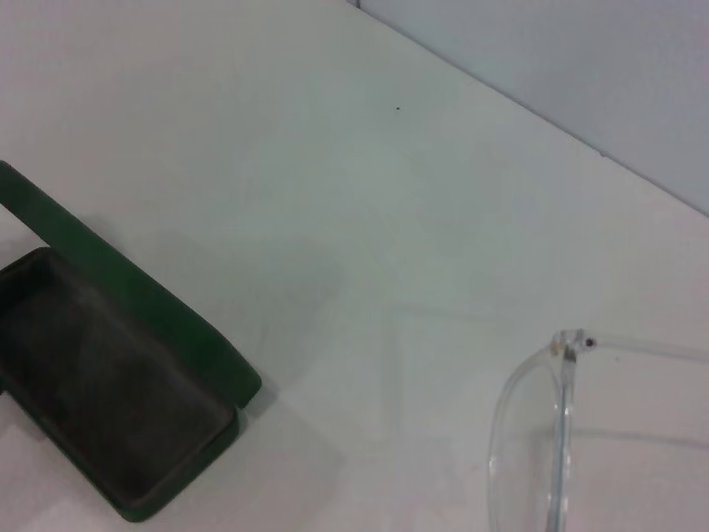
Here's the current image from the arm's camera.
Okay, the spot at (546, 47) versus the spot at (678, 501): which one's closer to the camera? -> the spot at (678, 501)
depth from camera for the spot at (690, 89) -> about 38.4 cm
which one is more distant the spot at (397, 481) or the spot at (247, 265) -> the spot at (247, 265)
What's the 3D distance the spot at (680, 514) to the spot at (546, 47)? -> about 29.6 cm
